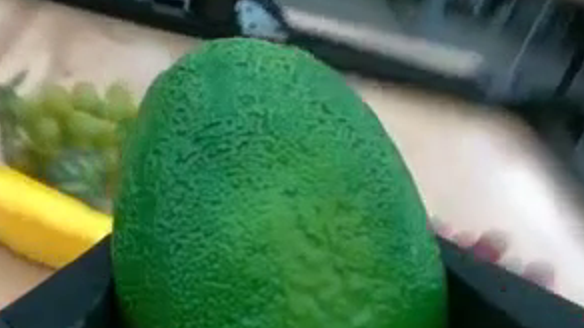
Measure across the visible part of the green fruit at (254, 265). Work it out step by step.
Actual span ≈ 4.0 cm
Edge pixels: (119, 298), (425, 224)
Span in the image = √((425 − 119)² + (298 − 224)²) = 315 px
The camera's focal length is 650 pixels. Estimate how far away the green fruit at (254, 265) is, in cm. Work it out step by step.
Depth = focal length × actual span ÷ span in the image = 650 × 4.0 ÷ 315 = 8.3 cm
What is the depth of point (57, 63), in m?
0.556
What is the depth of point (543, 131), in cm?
69.5
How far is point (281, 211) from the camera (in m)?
0.077
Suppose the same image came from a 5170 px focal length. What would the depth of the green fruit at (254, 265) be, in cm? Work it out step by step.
Depth = focal length × actual span ÷ span in the image = 5170 × 4.0 ÷ 315 = 65.7 cm
